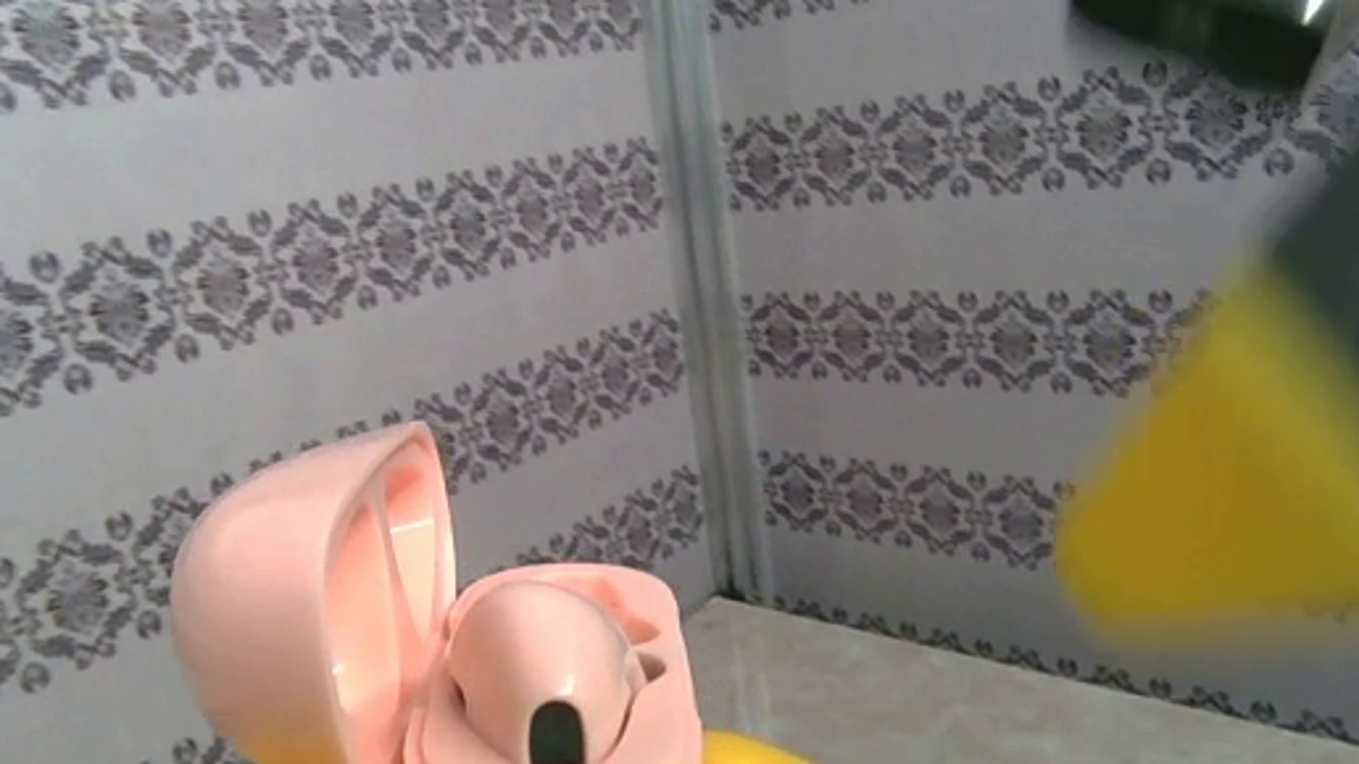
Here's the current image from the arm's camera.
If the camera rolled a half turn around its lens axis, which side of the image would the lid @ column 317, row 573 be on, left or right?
right
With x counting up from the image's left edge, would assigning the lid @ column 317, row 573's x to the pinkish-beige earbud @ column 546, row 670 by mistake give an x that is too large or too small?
too small
